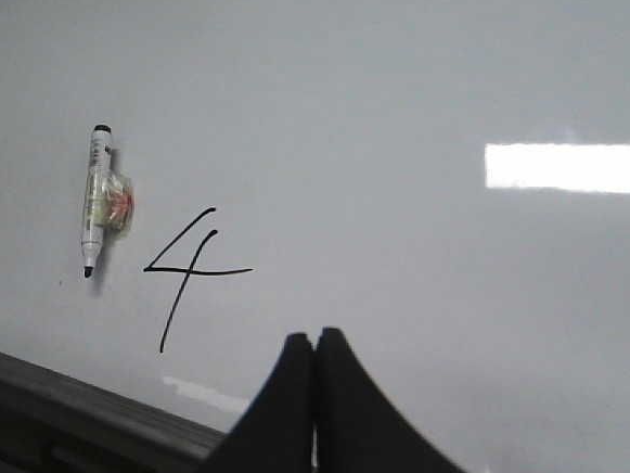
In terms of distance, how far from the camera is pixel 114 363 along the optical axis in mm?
378

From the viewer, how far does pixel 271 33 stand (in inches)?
17.00

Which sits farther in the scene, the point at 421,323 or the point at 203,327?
the point at 203,327

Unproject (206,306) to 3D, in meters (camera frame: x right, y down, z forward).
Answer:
(-0.074, 0.048, 0.364)

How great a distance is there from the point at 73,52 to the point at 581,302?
0.52 metres

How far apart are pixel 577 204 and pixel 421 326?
10.6 centimetres

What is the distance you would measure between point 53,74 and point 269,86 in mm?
271

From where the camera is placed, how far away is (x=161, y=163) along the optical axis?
1.433 feet

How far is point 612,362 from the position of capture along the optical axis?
0.842 feet

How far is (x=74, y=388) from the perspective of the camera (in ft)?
1.25

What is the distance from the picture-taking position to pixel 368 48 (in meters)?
0.38

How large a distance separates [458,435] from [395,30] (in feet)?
0.88

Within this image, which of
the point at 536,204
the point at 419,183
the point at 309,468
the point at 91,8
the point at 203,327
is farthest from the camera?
the point at 91,8

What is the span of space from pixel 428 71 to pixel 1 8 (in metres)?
0.55

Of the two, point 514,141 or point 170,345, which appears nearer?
point 514,141

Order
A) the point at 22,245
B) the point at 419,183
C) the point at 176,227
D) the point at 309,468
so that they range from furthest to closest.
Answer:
1. the point at 22,245
2. the point at 176,227
3. the point at 419,183
4. the point at 309,468

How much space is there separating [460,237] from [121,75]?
1.185 ft

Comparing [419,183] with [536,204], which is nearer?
[536,204]

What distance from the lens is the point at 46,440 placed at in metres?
0.46

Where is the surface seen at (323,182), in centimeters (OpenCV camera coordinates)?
(0.6, -3.7, 36.1)

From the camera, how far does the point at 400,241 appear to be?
32.3 centimetres

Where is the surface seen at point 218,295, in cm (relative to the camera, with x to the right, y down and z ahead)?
(-6.6, 4.0, 36.3)

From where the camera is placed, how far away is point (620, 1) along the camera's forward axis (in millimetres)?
313
